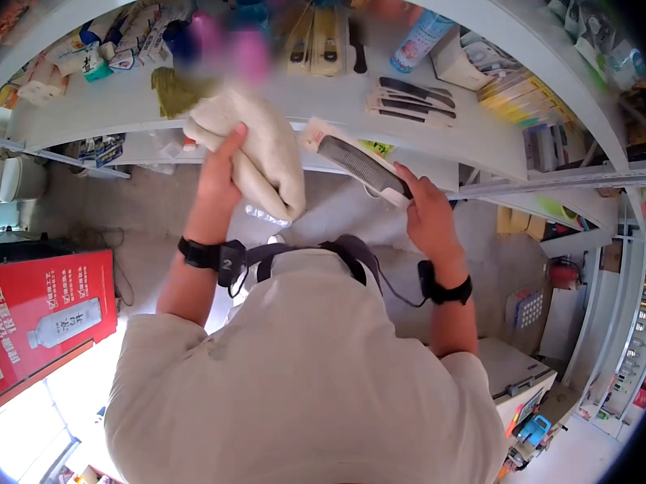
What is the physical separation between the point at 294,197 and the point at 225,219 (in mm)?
111

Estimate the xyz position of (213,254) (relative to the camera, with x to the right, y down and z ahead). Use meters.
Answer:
(-0.157, 0.019, 0.332)

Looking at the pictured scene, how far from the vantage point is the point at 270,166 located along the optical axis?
1.009ft

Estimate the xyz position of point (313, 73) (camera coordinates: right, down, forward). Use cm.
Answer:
(-1.5, -38.0, 46.5)

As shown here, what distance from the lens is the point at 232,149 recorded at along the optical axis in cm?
30.2

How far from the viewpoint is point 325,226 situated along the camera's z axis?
1399 millimetres

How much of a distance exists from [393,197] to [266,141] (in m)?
0.215

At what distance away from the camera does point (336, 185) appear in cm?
131.6

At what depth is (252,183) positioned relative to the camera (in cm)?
32.4

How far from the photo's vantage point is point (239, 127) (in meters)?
0.288

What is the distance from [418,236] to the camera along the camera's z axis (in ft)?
1.173

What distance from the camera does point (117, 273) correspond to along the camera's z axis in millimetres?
1203

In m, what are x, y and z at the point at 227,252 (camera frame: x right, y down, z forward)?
(-0.136, 0.016, 0.338)

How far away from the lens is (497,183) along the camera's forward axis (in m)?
0.764
